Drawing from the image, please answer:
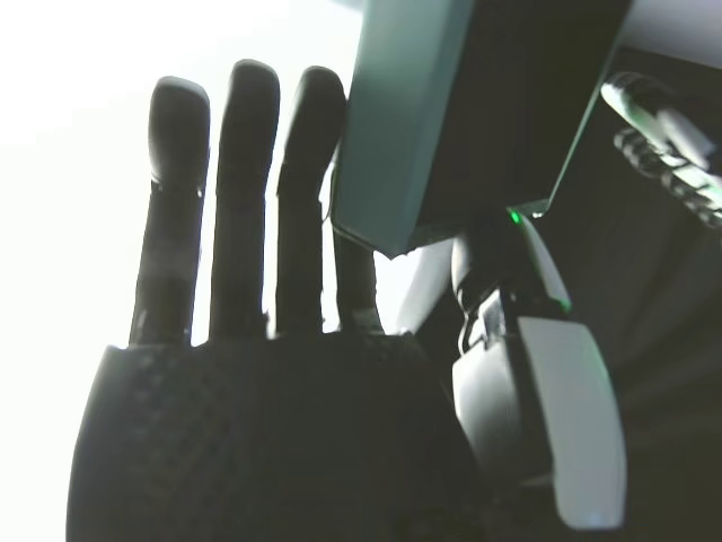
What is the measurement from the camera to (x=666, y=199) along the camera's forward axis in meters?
0.490

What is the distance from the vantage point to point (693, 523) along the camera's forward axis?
70.8cm

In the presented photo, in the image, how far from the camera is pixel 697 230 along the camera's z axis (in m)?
0.495
